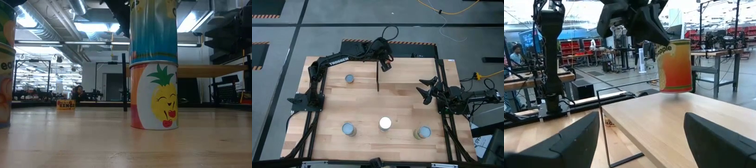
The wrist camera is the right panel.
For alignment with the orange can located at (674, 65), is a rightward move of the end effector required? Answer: Yes.
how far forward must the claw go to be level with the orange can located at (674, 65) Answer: 0.228 m.
